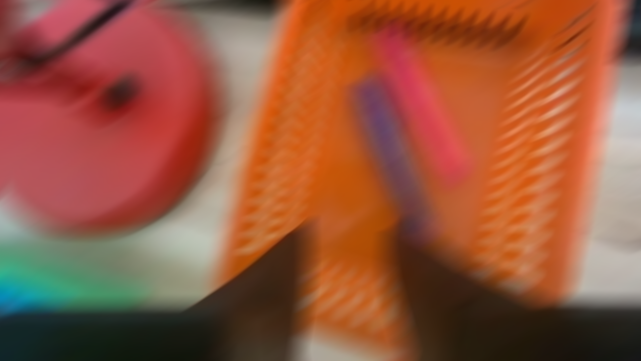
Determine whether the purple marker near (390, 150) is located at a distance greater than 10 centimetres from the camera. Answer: Yes
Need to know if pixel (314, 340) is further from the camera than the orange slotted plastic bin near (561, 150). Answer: Yes
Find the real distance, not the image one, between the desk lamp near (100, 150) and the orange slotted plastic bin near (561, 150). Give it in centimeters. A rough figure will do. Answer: The distance separating the desk lamp near (100, 150) and the orange slotted plastic bin near (561, 150) is roughly 22 centimetres.
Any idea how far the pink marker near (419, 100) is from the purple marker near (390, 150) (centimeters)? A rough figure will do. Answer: The 3D distance between the pink marker near (419, 100) and the purple marker near (390, 150) comes to 3 centimetres.
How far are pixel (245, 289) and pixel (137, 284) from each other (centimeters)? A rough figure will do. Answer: The distance from pixel (245, 289) to pixel (137, 284) is 16 centimetres.
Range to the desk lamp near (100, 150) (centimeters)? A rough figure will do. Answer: The depth of the desk lamp near (100, 150) is 18 centimetres.
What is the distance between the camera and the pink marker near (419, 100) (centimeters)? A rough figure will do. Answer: Seen from the camera, the pink marker near (419, 100) lies at a depth of 16 centimetres.
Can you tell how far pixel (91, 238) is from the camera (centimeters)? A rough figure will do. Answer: The picture puts pixel (91, 238) at a depth of 20 centimetres.
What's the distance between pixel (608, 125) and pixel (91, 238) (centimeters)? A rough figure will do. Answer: Measured point to point, pixel (608, 125) and pixel (91, 238) are 29 centimetres apart.
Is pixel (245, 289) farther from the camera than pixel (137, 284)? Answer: No
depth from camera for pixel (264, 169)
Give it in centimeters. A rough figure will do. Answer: Measured from the camera, pixel (264, 169) is 13 centimetres away.
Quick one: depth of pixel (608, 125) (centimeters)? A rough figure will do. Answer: Seen from the camera, pixel (608, 125) lies at a depth of 15 centimetres.
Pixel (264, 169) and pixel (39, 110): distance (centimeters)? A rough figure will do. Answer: The Euclidean distance from pixel (264, 169) to pixel (39, 110) measures 16 centimetres.
